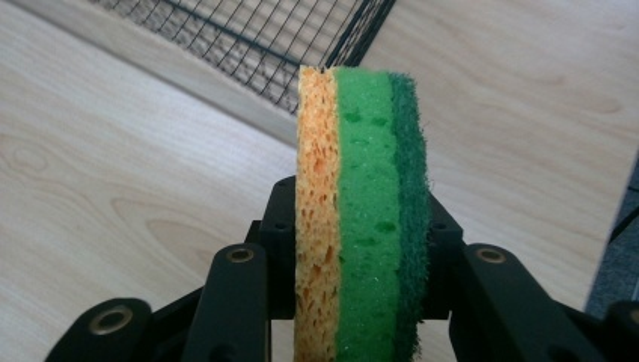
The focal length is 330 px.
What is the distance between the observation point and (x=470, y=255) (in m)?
0.072

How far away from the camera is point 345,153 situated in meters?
0.068

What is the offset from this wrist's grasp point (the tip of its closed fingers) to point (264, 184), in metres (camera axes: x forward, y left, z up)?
(0.101, 0.044, 0.004)

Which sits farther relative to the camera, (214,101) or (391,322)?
(214,101)

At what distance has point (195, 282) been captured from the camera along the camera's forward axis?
20.2 cm

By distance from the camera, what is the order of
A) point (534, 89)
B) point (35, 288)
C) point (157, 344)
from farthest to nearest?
point (534, 89) > point (35, 288) > point (157, 344)

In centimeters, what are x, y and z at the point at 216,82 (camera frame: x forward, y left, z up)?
(22.9, 7.2, 6.9)

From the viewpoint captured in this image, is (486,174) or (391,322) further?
(486,174)

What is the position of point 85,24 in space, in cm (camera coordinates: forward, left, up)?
(23.9, 17.2, 11.5)

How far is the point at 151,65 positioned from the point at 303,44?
0.110 meters

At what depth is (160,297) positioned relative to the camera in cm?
20.0

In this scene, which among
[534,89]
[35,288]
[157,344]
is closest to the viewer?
[157,344]

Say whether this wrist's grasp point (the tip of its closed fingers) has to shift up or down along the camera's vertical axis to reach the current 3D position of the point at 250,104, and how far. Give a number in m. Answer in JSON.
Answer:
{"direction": "up", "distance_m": 0.059}

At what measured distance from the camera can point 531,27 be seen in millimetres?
239

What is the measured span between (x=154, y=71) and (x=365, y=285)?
0.757 feet

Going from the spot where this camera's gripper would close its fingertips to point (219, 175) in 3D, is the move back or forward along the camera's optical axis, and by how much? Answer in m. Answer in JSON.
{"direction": "forward", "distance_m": 0.103}

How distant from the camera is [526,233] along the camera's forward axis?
208 millimetres

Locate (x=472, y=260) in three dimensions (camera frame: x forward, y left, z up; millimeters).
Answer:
(71, -33, -17)

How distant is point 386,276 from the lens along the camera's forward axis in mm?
65

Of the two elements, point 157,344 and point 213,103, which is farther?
point 213,103

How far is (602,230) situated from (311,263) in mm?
232

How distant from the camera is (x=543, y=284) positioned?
7.95 inches

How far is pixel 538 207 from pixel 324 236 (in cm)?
20.3

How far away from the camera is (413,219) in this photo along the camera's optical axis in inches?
2.61

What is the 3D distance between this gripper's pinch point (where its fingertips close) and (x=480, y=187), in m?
0.140

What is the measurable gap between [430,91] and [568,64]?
0.340ft

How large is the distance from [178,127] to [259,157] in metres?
0.061
